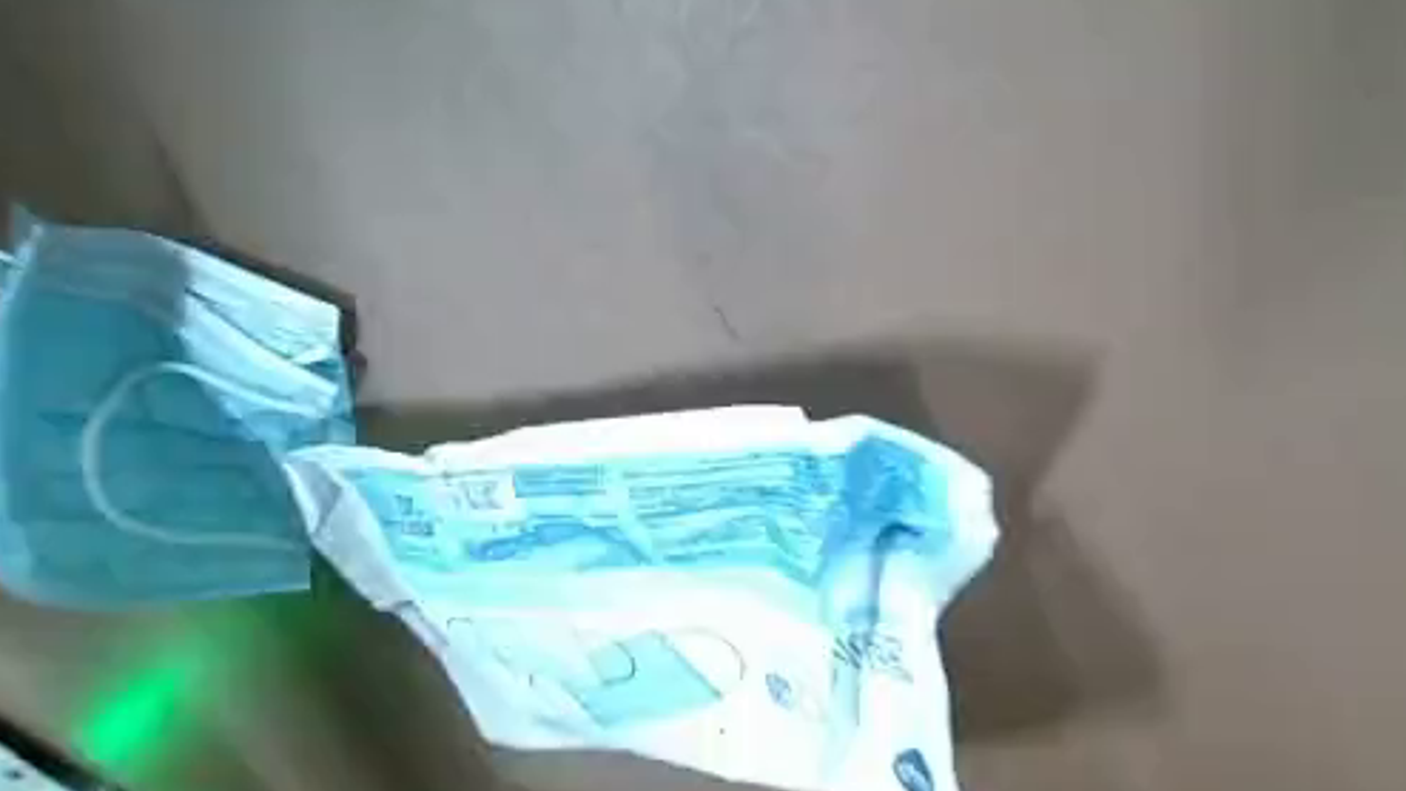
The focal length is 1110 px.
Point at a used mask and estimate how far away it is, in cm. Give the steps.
Pixel: (149, 377)
Opposite edges: (133, 231), (133, 604)
Size in the image = 604 - 231 = 373 px
True size ≈ 10.6 cm
Depth = focal length * true size / size in the image = 1110 * 10.6 / 373 = 31.5 cm
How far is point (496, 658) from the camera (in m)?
0.354
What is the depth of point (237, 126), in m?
0.271
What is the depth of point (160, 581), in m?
0.320
